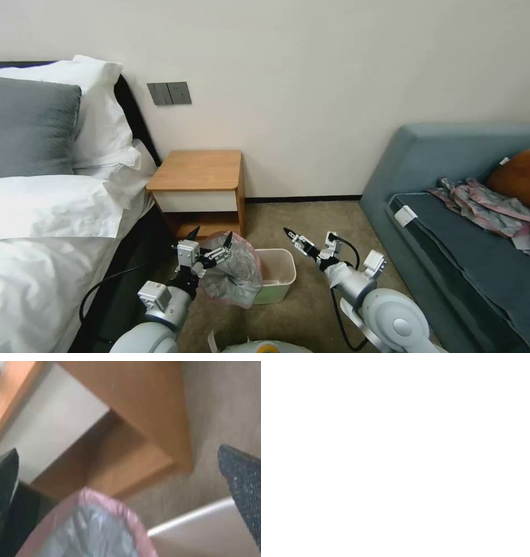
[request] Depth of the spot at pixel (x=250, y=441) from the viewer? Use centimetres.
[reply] 59.5 centimeters
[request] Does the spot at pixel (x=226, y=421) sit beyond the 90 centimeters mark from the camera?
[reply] no
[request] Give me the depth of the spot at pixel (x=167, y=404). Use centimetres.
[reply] 66.9 centimeters
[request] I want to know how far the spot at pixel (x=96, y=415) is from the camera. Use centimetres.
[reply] 50.3 centimeters
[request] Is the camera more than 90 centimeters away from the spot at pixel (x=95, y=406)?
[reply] no
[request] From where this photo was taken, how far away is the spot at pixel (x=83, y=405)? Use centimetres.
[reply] 48.1 centimeters
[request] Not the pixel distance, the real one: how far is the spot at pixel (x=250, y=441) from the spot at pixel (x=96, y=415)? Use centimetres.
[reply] 36.2 centimeters
